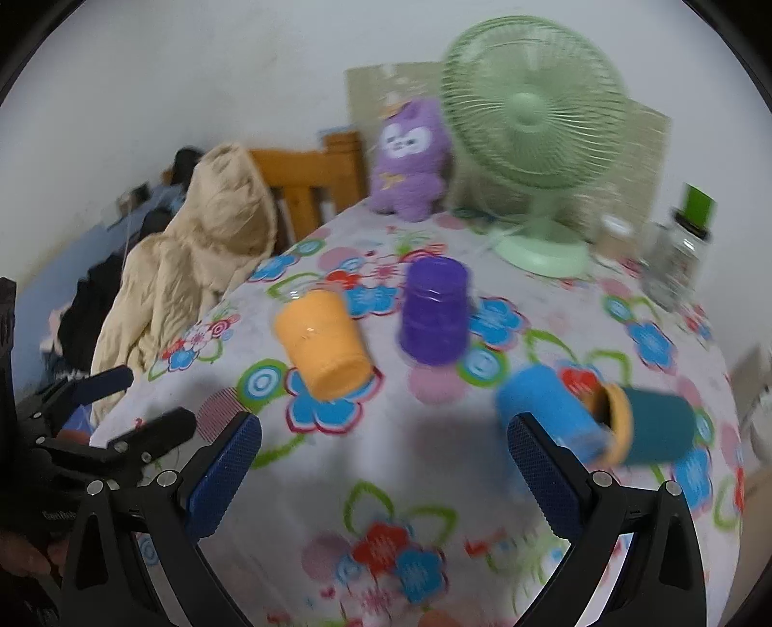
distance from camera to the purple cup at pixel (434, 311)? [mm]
The camera is 224 mm from the purple cup at pixel (434, 311).

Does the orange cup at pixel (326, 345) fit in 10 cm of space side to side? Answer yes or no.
Yes.

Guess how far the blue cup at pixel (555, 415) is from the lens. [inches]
Close to 5.8 in.

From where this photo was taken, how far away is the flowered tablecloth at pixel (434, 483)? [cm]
Its depth is about 18.8 cm.

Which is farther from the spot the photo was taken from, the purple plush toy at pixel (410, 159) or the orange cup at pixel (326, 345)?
It would be the purple plush toy.

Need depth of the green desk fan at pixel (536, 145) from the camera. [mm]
Depth: 229 mm.

